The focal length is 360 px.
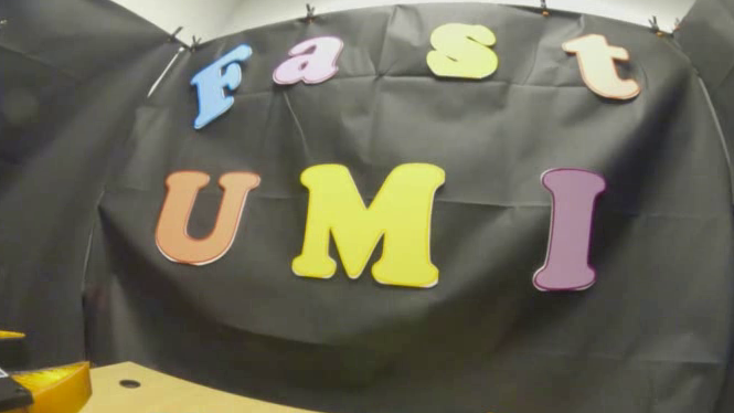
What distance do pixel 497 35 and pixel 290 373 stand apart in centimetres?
121.9

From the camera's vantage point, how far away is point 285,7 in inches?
52.66

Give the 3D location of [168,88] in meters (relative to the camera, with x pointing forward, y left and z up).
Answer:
(1.220, 0.818, 0.588)

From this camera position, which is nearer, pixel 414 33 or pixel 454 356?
pixel 454 356

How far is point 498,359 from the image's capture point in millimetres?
671

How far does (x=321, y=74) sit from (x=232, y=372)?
0.995 metres

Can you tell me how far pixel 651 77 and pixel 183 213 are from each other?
1.432 metres

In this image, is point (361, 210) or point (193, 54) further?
point (193, 54)

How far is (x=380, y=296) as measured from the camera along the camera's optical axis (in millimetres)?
761

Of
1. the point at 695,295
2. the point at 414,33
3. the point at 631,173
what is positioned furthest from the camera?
the point at 414,33

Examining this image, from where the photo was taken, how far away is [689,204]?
0.594m

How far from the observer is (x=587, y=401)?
0.558 m

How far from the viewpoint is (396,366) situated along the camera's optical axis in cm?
71.8

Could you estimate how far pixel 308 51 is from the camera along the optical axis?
42.53 inches

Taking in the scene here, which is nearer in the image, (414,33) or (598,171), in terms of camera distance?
(598,171)

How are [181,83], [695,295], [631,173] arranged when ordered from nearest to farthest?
[695,295], [631,173], [181,83]

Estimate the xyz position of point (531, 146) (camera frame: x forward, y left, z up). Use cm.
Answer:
(77.5, -38.6, 17.8)

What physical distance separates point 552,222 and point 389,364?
51.7 cm

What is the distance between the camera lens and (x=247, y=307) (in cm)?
81.6

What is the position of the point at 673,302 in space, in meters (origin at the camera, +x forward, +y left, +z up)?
(0.540, -0.686, -0.205)

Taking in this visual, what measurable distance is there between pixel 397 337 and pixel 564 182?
1.807ft

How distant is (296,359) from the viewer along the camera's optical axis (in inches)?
30.09

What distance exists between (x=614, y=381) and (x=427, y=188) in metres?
0.669
